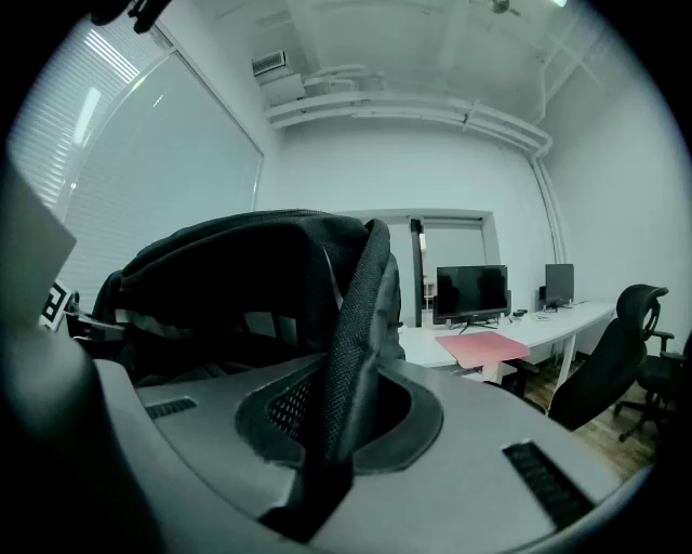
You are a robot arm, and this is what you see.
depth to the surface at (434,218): 1.5 m
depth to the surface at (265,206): 1.4 m
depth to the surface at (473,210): 1.3 m
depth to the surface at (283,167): 1.5 m
